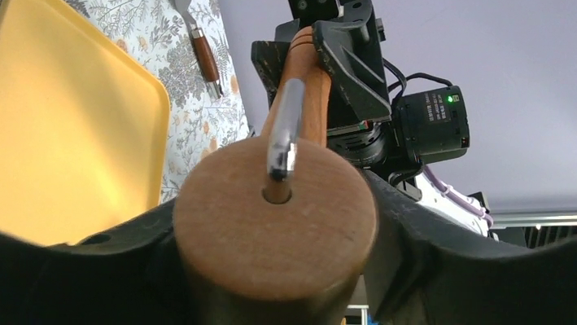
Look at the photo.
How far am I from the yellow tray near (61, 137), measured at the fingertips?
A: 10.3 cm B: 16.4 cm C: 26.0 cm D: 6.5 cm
C
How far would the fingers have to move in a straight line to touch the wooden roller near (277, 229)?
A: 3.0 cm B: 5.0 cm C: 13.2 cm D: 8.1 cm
D
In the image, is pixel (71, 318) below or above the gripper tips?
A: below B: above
A
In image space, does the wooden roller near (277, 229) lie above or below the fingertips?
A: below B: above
A
